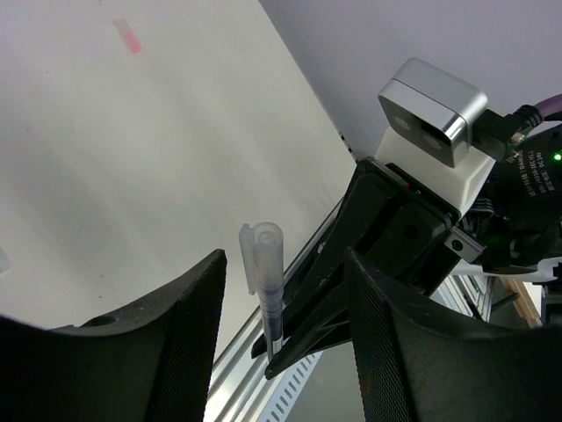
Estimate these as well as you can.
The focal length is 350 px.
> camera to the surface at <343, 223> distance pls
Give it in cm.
19.5 cm.
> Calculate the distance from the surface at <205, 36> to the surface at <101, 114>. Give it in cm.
21.6 cm.
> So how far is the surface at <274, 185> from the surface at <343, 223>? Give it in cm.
34.4 cm.
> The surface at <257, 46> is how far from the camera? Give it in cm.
57.9 cm.
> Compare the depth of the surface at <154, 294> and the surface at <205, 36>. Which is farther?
The surface at <205, 36>.
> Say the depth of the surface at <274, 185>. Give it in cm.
53.2 cm.
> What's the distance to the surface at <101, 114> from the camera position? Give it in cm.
38.0 cm.
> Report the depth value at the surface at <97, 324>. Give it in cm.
7.3 cm.
